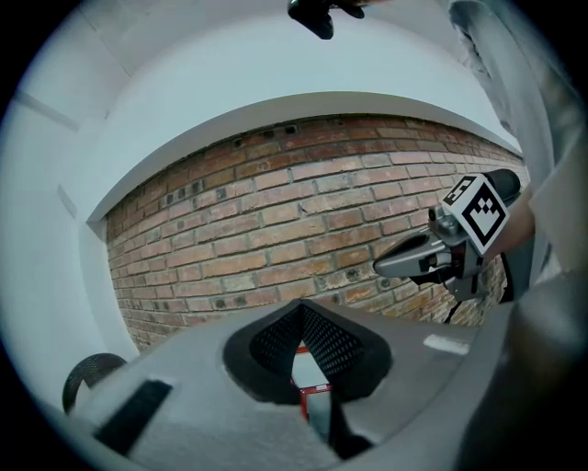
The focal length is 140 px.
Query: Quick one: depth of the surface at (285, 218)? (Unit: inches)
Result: 16.0
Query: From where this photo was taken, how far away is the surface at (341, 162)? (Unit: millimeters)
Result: 412
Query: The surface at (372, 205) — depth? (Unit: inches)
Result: 15.9
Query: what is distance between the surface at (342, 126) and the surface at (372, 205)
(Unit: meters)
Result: 0.309
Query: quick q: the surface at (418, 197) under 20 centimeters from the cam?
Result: No
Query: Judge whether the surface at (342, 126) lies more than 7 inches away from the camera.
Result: Yes
